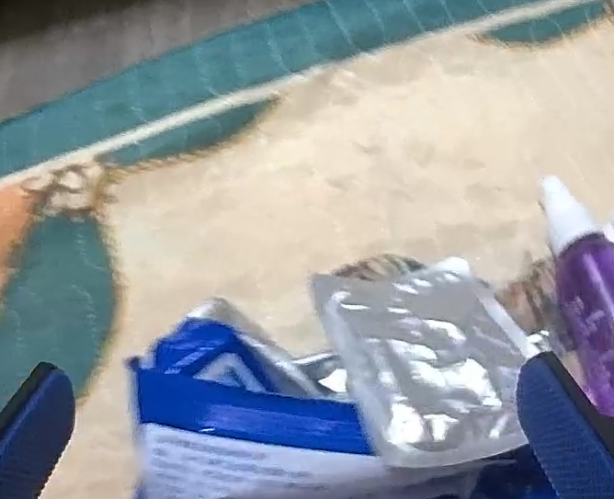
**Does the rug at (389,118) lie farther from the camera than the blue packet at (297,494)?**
yep

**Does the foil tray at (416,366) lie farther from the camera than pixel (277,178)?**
nope

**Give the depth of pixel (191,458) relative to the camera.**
I'd estimate 156mm.

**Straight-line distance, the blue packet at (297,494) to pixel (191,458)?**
Estimated: 33mm.

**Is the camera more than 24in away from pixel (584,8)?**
nope

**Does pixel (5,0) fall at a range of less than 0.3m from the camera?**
nope

